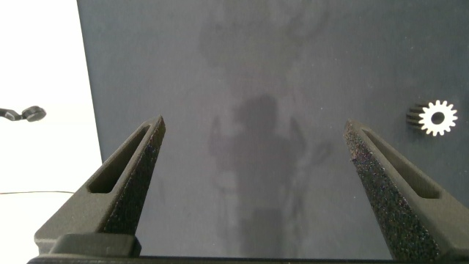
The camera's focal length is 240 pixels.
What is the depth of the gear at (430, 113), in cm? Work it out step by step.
Actual span ≈ 4.2 cm
Edge pixels: (428, 102), (435, 135)
Span in the image = √((435 − 428)² + (135 − 102)²) = 34 px
Distance = focal length × actual span / span in the image = 240 × 4.2 / 34 = 29.6 cm
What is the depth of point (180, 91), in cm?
32.8
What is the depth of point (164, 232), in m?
0.36
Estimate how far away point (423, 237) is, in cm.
6.9
